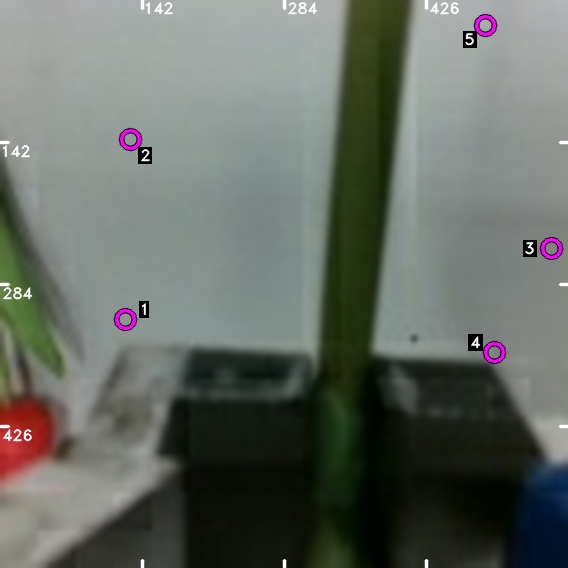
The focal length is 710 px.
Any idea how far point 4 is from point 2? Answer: 0.178 m
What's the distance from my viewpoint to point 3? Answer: 0.304 m
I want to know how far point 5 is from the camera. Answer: 0.277 m
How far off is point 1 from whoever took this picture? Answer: 0.307 m
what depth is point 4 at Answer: 0.317 m
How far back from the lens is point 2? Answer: 0.284 m
